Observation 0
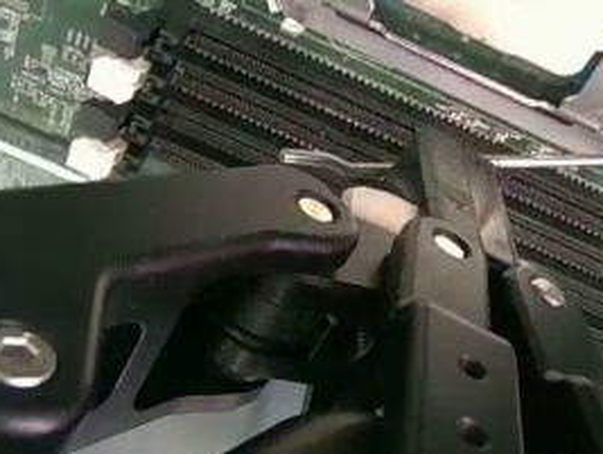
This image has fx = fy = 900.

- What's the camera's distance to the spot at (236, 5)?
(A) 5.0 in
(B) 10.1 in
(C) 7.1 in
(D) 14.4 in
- (C)
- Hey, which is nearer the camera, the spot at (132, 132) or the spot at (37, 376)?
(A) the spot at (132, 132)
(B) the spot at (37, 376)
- (B)
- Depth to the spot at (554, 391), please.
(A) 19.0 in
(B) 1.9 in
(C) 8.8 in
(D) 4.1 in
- (D)
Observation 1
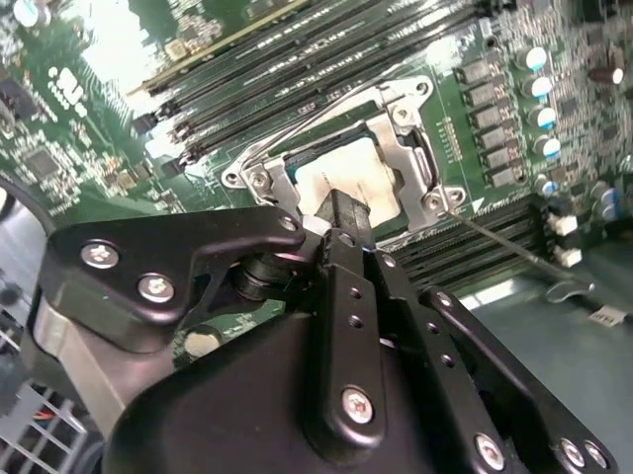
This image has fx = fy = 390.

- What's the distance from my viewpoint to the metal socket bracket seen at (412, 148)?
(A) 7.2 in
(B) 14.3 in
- (A)
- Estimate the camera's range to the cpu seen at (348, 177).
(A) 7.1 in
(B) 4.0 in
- (A)
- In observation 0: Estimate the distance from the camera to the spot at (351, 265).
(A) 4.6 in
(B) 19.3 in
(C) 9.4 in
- (A)
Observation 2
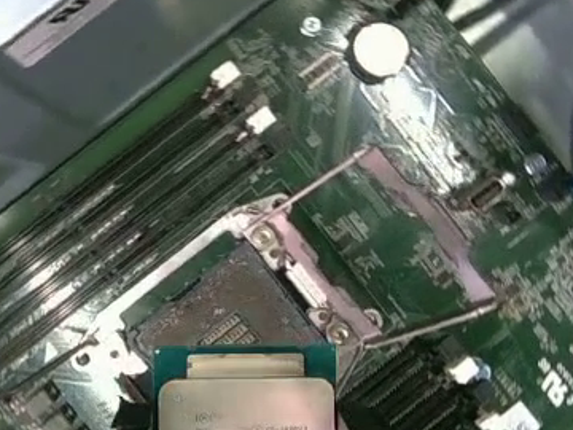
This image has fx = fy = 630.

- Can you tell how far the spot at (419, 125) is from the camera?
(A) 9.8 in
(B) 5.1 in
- (A)
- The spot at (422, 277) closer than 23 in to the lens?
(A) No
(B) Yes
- (B)
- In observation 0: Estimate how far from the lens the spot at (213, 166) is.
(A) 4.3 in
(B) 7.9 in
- (B)
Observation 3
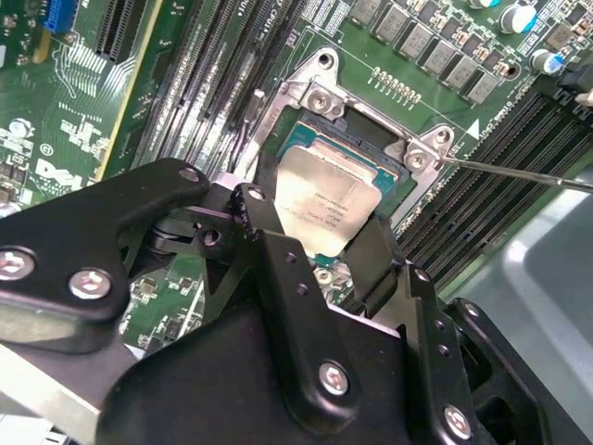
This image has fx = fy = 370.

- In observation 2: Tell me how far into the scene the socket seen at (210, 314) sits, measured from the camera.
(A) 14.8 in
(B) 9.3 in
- (B)
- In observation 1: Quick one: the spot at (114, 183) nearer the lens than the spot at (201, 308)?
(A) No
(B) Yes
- (A)
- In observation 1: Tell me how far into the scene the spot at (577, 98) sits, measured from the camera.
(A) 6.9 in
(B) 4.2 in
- (A)
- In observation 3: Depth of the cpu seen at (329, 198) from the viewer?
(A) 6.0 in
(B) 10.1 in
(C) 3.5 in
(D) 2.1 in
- (A)
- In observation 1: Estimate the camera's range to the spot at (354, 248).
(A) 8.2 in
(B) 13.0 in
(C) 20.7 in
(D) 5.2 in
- (D)
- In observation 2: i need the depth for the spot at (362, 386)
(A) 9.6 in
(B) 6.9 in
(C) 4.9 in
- (A)
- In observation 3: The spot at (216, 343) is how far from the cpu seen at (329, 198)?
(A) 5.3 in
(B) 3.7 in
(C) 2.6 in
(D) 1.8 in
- (B)
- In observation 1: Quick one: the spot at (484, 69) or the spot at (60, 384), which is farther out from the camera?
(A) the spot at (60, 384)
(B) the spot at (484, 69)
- (B)
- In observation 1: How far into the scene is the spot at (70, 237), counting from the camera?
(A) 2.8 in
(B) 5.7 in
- (A)
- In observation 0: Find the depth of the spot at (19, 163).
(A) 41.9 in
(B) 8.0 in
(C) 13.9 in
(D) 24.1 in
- (B)
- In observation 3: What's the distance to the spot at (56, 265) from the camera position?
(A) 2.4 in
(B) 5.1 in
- (A)
